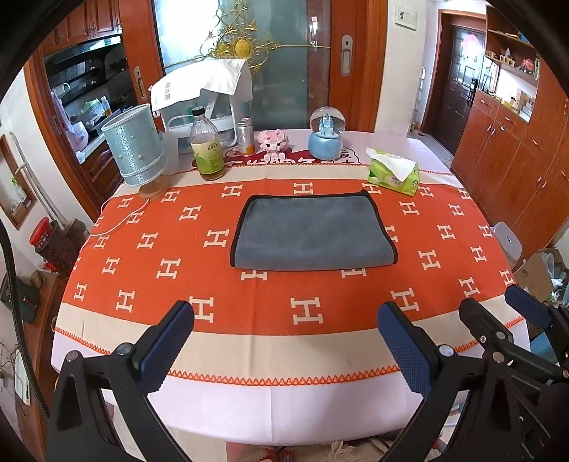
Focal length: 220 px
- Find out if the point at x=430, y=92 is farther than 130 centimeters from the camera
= yep
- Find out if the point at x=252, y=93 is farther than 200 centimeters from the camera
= nope
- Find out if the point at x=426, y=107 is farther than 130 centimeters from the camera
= yep
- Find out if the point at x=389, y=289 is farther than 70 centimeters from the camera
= nope
